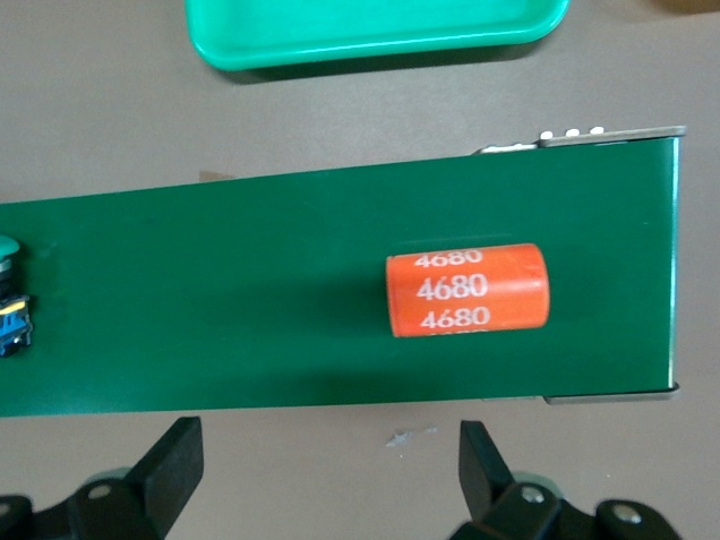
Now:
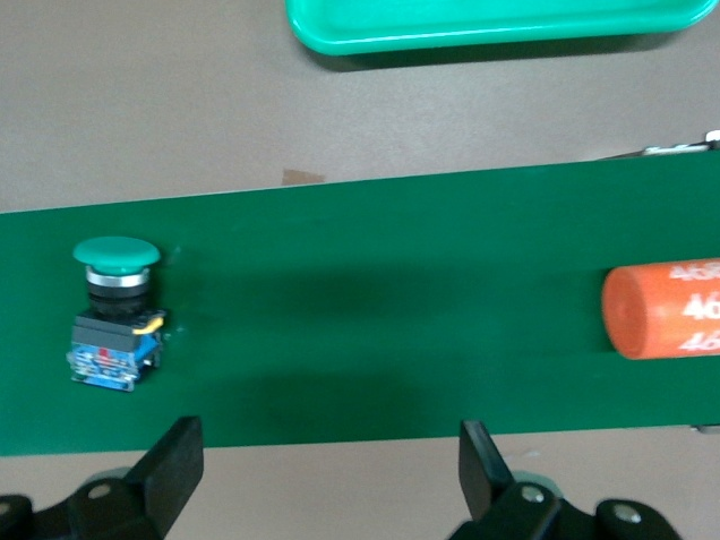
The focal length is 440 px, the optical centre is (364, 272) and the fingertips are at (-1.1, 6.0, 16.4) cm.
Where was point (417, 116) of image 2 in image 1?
[313, 121]
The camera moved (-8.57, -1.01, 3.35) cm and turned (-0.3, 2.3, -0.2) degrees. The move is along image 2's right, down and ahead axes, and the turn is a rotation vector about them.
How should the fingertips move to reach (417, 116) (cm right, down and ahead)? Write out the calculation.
Match in image 1: (313, 121)
Lens distortion: small
Corrected for the turn = (313, 121) rotated by (0.3, -2.3, 0.2) degrees = (295, 117)
Disparity in x = 295 − 417 = -122 px
Pixels from centre = 295 − 364 = -69 px
Depth = (focal length × move right − pixels from centre × move ahead) ÷ disparity = (440 × (-8.57) − (-69) × 3.35) ÷ (-122) = (-3770.8 − (-231.15)) ÷ (-122) = -3539.65 ÷ (-122) = 29.0 cm
Right of the camera = (x − centre x) × depth ÷ focal length = (417 − 364) × 29.0 ÷ 440 = 3.5 cm
Down from the camera = (y − centre y) × depth ÷ focal length = (116 − 272) × 29.0 ÷ 440 = -10.3 cm
From the fingertips = (right, down, depth) − fingertips = (3.5, -10.3, 29.0) − (-1.1, 6.0, 16.4) = (4.6, -16.3, 12.6) cm
If I closed now, would that point be between the fingertips? no
